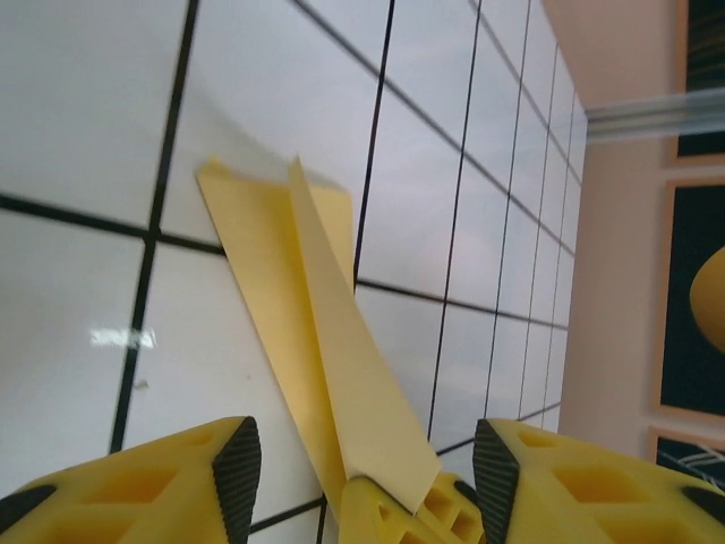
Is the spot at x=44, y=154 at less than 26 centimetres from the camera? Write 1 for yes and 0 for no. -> 1
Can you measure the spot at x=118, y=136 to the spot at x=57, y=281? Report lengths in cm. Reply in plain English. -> Between the spot at x=118, y=136 and the spot at x=57, y=281, the distance is 4.2 centimetres.
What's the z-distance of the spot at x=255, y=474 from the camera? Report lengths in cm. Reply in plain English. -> From where the picture was taken, the spot at x=255, y=474 is about 9.2 centimetres away.
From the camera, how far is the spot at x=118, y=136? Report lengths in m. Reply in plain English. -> The spot at x=118, y=136 sits 0.120 metres from the camera.
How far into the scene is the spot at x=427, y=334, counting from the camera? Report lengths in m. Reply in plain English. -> The spot at x=427, y=334 lies at roughly 0.273 metres from the camera.
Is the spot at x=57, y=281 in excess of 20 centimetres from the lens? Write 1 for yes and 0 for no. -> 0
